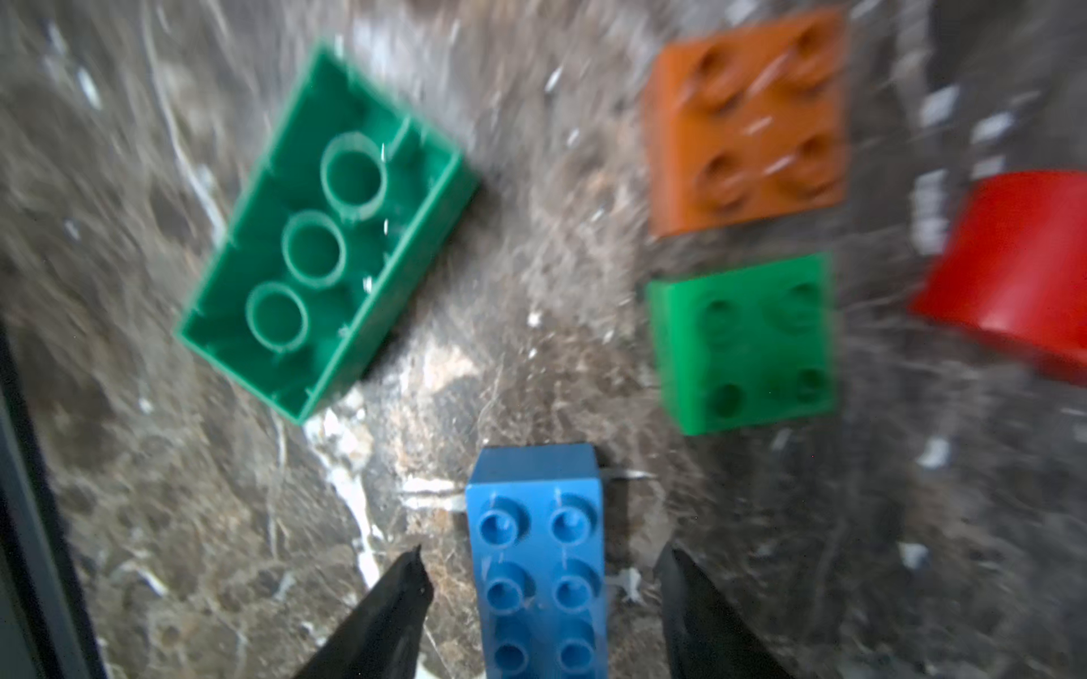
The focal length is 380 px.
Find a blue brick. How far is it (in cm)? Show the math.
Location: (534, 493)
Endpoints: (474, 565), (603, 560)
Apparent span = sqrt((603 - 474)**2 + (565 - 560)**2) = 129 px
Physical span ~ 3.1 cm
Depth = focal length * physical span / apparent span = 380 * 3.1 / 129 = 9.1 cm
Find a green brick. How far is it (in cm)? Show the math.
Location: (741, 326)
Endpoints: (735, 270), (760, 423)
Apparent span = sqrt((760 - 735)**2 + (423 - 270)**2) = 155 px
Physical span ~ 3.1 cm
Depth = focal length * physical span / apparent span = 380 * 3.1 / 155 = 7.6 cm
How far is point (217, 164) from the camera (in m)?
0.096
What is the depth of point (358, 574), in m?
0.117
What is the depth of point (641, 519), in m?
0.109
